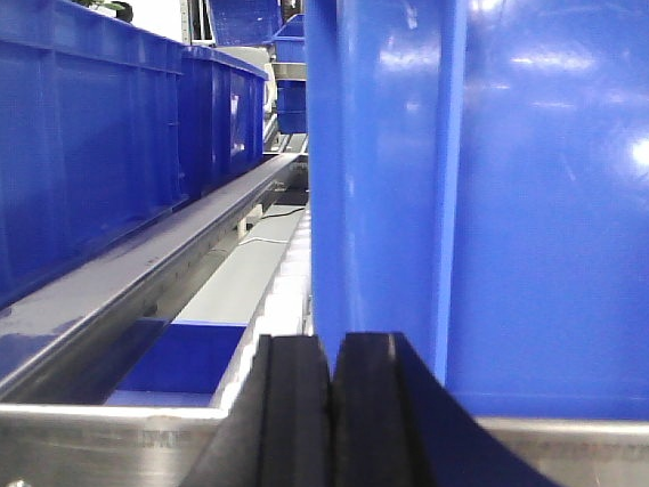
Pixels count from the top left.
Prompt: Is the spot at pixel (x=17, y=51) less than 60 centimeters away from where the picture was taken? Return JSON.
Response: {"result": true}

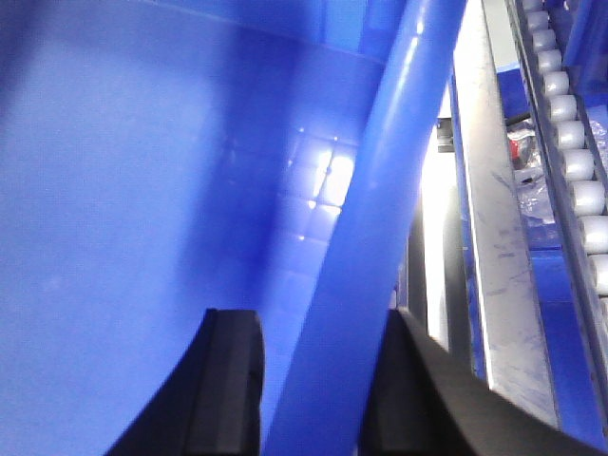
Prompt: Is the spot at pixel (x=183, y=22) less than 20 centimeters away from where the picture was taken? Return JSON.
Response: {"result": false}

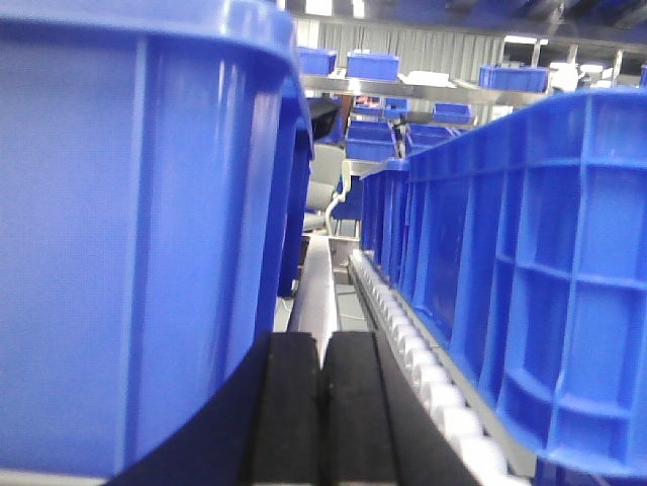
Prompt: Is the spot at pixel (x=569, y=93) less than 50 centimeters away from where the picture was taken? Return JSON.
Response: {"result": true}

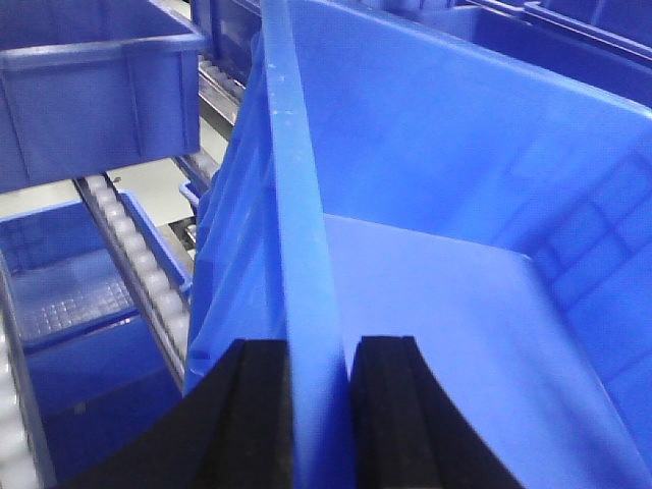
Prompt: Is the spot at pixel (x=642, y=248) less than 79 centimeters away from where the picture was taken? Return JSON.
Response: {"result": true}

